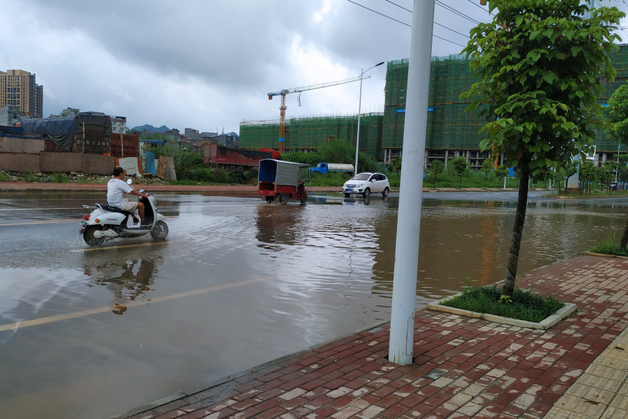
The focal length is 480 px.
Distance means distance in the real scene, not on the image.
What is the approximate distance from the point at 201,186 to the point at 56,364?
30272mm

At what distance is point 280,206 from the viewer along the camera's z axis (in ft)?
68.2

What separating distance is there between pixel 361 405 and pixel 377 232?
1009cm

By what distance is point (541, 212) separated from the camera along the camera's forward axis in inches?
934

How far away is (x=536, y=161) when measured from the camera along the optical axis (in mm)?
5328

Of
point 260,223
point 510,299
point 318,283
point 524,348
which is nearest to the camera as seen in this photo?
point 524,348

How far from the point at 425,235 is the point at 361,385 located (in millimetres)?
10013

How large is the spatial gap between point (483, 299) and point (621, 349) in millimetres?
1569

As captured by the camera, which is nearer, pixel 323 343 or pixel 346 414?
pixel 346 414

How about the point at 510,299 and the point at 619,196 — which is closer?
the point at 510,299

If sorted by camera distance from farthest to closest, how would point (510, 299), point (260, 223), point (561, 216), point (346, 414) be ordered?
point (561, 216), point (260, 223), point (510, 299), point (346, 414)

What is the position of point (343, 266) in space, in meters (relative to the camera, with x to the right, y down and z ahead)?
(0.53, 1.01, 8.62)

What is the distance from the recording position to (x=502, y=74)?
5.47 metres

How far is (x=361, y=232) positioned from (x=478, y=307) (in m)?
7.55

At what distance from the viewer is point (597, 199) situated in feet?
144

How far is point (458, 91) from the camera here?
246 feet

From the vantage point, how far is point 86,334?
4762 mm

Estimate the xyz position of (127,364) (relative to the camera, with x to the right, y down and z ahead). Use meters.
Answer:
(-1.59, 1.32, 4.14)

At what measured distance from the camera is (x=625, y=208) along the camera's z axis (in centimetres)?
3014

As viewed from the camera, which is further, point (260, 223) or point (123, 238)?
point (260, 223)

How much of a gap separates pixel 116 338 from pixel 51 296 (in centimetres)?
181

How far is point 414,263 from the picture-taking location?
4219 millimetres

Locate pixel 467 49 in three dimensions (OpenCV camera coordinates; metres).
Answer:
(1.83, -1.90, 5.77)
